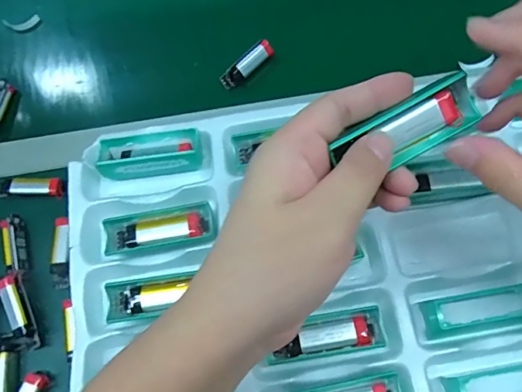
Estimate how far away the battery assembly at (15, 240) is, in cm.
44.0
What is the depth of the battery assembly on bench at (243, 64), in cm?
50.4
